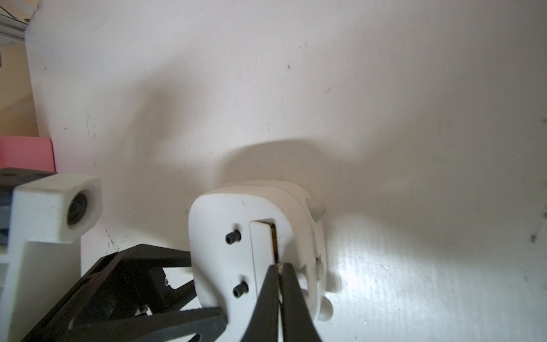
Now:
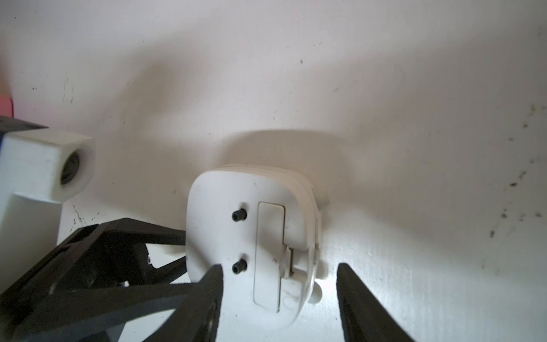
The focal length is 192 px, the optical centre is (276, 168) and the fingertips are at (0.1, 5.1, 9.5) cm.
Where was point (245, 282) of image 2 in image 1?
[249, 305]
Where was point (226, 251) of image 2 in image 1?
[227, 274]
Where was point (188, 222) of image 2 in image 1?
[191, 246]
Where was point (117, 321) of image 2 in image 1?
out of view
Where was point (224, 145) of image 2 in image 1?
[224, 162]
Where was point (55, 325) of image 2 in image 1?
out of view
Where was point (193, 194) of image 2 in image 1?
[192, 219]
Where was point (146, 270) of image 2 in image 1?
[164, 293]
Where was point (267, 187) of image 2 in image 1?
[255, 206]
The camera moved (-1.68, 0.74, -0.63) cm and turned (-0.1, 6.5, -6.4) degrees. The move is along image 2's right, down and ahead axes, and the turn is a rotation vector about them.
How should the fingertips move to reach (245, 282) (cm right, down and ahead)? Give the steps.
Same point in image 1: (249, 305)
Lens distortion: small
With the camera's turn undone = (249, 305) rotated by (0.1, -6.5, 6.4) degrees = (211, 303)
Parallax in x = 211 - 245 = -34 px
Pixels from centre = 211 - 276 = -65 px
Depth = (focal length * move right - pixels from centre * move ahead) / parallax = (192 * (-1.68) - (-65) * (-0.63)) / (-34) = (-322.56 - 40.95) / (-34) = -363.51 / (-34) = 10.7 cm
Right of the camera ≈ -1.7 cm
Down from the camera ≈ 6.0 cm
From the fingertips = (right, down, depth) - fingertips = (-1.7, 6.0, 10.7) - (0.1, 5.1, 9.5) = (-1.8, 0.9, 1.2) cm
Would closing now pinch that exact spot? maybe
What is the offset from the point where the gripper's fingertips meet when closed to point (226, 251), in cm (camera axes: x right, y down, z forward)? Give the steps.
Same point in image 1: (227, 274)
Lens distortion: small
With the camera's turn undone = (227, 274) rotated by (0.1, -6.5, 6.4) degrees = (191, 270)
Parallax in x = 191 - 226 = -35 px
Pixels from centre = 191 - 276 = -85 px
Depth = (focal length * move right - pixels from centre * move ahead) / parallax = (192 * (-1.68) - (-85) * (-0.63)) / (-35) = (-322.56 - 53.55) / (-35) = -376.11 / (-35) = 10.7 cm
Right of the camera ≈ -2.8 cm
Down from the camera ≈ 4.3 cm
From the fingertips = (right, down, depth) - fingertips = (-2.8, 4.3, 10.7) - (0.1, 5.1, 9.5) = (-2.9, -0.8, 1.2) cm
Would closing now pinch that exact spot? maybe
